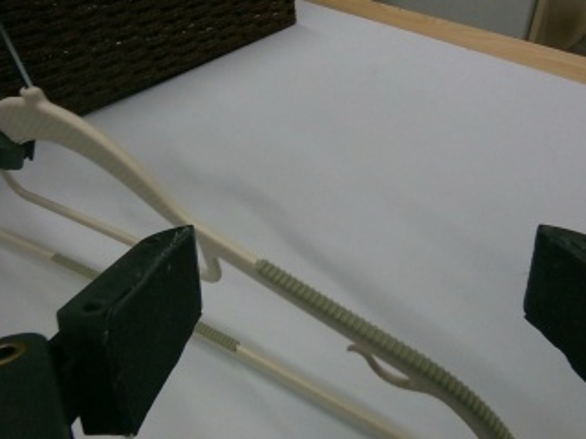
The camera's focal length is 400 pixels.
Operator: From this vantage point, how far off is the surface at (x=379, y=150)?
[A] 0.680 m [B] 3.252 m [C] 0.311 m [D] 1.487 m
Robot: [C] 0.311 m
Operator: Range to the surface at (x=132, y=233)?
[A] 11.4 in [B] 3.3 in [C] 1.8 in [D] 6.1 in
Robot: [A] 11.4 in
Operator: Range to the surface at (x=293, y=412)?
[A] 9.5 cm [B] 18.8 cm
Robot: [B] 18.8 cm
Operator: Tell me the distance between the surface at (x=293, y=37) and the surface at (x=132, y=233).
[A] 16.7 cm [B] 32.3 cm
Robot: [B] 32.3 cm
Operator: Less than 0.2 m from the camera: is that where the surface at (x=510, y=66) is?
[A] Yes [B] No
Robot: [B] No
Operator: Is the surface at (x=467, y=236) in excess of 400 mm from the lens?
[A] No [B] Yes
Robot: [A] No
